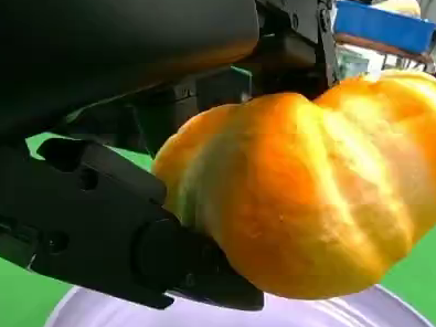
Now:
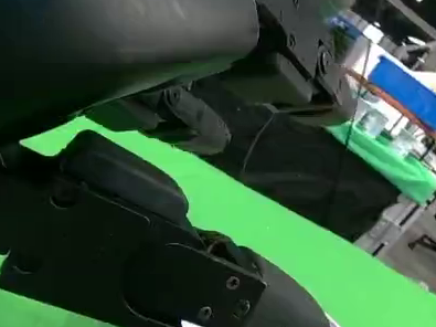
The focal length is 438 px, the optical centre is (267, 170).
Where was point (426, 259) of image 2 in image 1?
out of view
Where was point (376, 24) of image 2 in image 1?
out of view
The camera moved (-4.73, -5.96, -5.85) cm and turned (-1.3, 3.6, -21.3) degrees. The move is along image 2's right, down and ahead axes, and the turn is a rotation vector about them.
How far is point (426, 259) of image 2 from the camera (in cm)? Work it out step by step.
Match in image 1: out of view, so can't triangulate
Depth: about 342.3 cm
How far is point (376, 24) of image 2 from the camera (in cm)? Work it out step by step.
Match in image 1: out of view, so can't triangulate
Depth: about 560.1 cm
